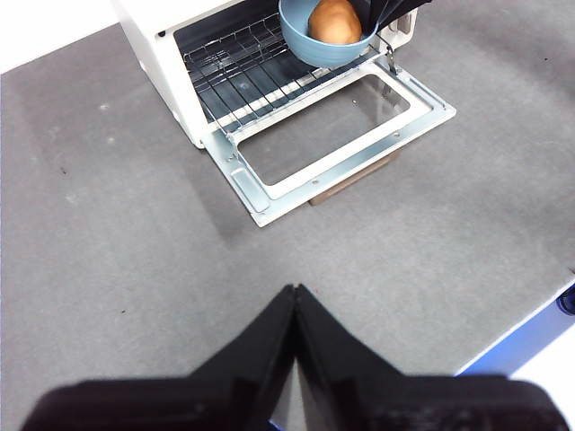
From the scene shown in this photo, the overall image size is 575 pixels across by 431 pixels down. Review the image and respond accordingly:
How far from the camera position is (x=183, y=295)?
469 mm

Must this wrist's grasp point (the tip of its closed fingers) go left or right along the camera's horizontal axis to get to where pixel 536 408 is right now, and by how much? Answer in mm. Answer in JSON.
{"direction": "right", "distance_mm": 30}

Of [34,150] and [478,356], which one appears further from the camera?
[34,150]

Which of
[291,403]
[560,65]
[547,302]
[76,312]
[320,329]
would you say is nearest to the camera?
[320,329]

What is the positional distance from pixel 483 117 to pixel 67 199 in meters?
0.575

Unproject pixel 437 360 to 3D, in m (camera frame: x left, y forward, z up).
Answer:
(-0.144, 0.410, -0.144)

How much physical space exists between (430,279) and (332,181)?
15.5 centimetres

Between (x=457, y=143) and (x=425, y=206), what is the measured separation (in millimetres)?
112

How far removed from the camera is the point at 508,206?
49.0 centimetres

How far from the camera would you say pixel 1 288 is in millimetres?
493

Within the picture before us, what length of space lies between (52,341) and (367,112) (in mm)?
490

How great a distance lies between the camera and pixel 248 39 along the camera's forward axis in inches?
24.59

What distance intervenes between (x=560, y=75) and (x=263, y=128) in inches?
17.07

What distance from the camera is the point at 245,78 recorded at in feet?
2.003

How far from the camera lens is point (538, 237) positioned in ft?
1.531

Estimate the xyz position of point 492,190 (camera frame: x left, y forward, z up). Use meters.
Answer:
(-0.243, 0.503, 0.031)

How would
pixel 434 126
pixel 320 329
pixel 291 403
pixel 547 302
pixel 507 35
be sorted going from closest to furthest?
pixel 320 329 < pixel 291 403 < pixel 547 302 < pixel 434 126 < pixel 507 35

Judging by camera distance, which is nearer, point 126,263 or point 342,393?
point 342,393

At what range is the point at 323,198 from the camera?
1.700ft

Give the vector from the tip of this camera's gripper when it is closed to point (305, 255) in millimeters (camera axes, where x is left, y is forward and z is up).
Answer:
(-12, 359, -17)

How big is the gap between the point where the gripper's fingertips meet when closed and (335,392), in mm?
56

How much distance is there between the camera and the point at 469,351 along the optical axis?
1.350 feet

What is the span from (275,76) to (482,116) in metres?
0.297

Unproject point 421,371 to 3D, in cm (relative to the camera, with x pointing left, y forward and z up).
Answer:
(-12.6, 40.6, -15.4)

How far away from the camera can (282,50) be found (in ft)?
2.076

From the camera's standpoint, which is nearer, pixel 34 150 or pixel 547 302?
pixel 547 302

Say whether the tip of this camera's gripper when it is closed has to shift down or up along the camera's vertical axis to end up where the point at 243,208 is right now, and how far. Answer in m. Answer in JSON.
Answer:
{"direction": "up", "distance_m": 0.039}
